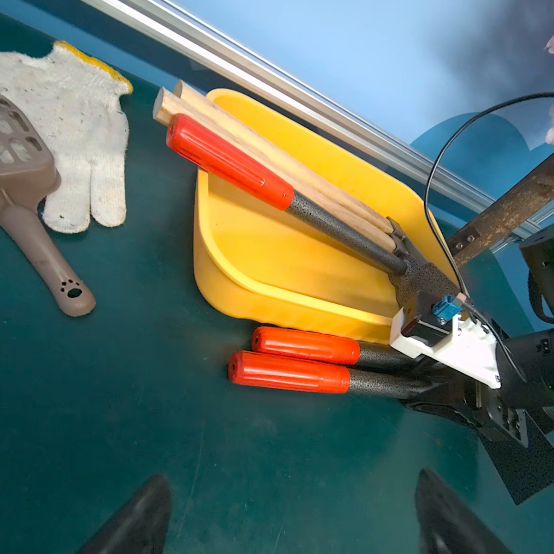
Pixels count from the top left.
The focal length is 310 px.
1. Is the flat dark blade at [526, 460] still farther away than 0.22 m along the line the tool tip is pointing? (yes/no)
no
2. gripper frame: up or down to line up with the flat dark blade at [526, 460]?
down
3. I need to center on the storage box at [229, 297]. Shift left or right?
left
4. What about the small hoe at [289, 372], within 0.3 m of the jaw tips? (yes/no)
yes
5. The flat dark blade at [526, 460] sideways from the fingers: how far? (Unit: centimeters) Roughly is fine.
right by 20
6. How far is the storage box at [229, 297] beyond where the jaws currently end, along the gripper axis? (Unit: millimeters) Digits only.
155
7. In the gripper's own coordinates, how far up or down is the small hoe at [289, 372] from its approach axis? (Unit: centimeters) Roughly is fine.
down by 8
